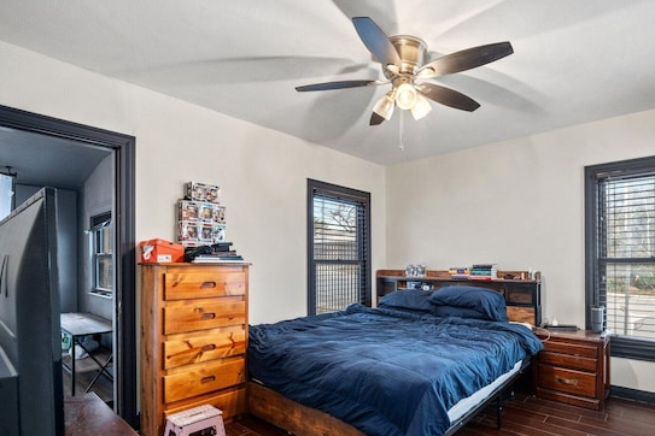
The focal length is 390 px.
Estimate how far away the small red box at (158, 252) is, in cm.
281.1
